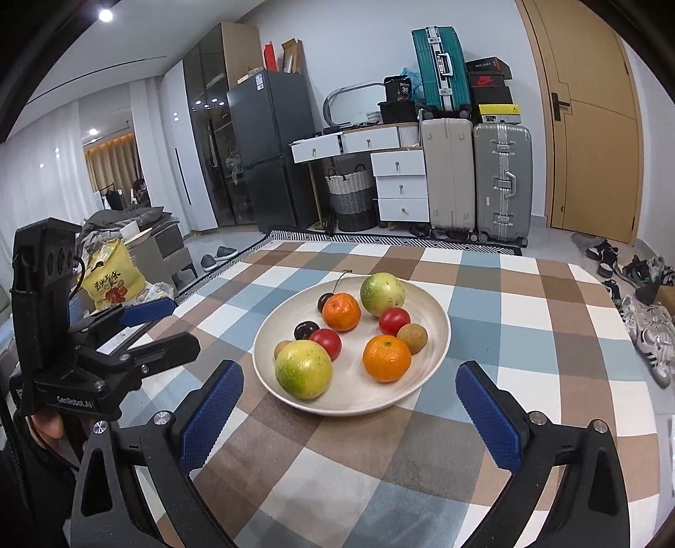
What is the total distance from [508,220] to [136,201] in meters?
4.716

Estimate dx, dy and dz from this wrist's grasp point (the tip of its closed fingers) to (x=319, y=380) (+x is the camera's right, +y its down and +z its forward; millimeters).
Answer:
(-25, 34, 67)

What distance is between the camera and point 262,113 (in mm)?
2082

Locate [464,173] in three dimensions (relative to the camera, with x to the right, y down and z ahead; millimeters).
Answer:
(880, -916, 1703)

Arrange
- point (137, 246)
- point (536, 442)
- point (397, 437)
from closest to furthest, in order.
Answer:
point (536, 442), point (397, 437), point (137, 246)

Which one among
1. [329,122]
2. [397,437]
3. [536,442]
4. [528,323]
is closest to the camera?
[536,442]

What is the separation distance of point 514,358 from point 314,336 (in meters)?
0.198

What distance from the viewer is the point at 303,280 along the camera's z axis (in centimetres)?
41.6

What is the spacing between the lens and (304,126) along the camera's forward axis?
2.427 m

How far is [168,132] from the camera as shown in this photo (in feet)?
8.967

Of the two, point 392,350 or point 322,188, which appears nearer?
point 392,350

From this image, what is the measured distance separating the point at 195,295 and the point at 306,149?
225.6cm

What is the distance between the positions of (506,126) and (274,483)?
6.989 feet

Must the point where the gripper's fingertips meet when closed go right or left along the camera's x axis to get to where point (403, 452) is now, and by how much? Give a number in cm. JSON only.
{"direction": "right", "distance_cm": 3.7}

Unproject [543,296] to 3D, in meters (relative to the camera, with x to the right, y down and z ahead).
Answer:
(0.254, 0.005, 0.272)

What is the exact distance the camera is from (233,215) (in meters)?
3.306

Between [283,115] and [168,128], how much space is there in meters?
2.342

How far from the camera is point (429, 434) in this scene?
167mm

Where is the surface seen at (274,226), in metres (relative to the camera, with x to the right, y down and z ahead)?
(-0.856, -0.744, 2.791)

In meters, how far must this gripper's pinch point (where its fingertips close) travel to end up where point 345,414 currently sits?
0.069

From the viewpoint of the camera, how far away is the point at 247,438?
7.28 inches

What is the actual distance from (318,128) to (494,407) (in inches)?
125.91

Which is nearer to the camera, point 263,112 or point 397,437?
point 397,437

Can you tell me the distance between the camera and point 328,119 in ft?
8.114

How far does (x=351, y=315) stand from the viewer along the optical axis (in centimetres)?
27.3

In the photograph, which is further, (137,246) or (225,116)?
(225,116)

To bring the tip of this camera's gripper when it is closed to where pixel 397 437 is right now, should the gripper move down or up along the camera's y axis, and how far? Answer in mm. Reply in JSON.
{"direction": "down", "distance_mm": 73}
